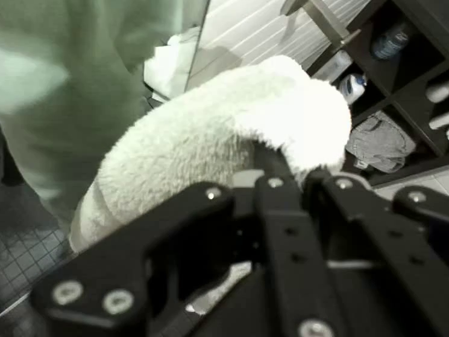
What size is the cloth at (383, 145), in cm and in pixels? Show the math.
True size ≈ 17.7 cm
Edges: (358, 125), (404, 162)
Size in the image = √((404 − 358)² + (162 − 125)²) = 59 px
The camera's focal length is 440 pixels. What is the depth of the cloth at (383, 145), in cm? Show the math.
Distance = focal length × true size ÷ size in the image = 440 × 17.7 ÷ 59 = 132.0 cm
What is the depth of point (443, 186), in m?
1.203
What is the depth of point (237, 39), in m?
0.538
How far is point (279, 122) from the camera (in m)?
0.151
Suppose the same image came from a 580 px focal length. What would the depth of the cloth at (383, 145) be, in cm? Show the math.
Distance = focal length × true size ÷ size in the image = 580 × 17.7 ÷ 59 = 174.0 cm
